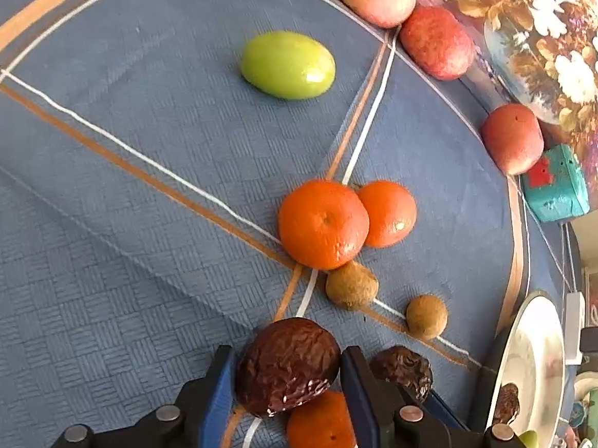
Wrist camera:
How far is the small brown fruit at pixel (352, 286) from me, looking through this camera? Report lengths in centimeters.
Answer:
About 14.0 cm.
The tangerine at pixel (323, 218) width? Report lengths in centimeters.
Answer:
About 3.9 cm.
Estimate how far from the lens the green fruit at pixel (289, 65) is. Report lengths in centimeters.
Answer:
About 13.7 cm.
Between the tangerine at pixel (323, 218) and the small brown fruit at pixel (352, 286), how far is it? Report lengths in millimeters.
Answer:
About 35 mm.
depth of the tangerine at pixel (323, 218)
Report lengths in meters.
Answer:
About 0.126 m.
